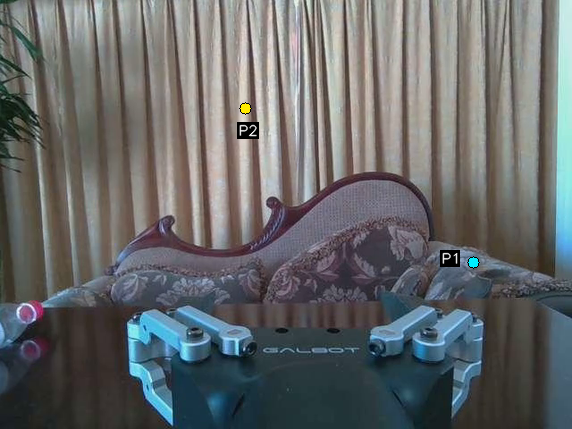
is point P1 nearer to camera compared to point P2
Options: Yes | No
Yes
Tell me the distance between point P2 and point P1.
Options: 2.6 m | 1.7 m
1.7 m
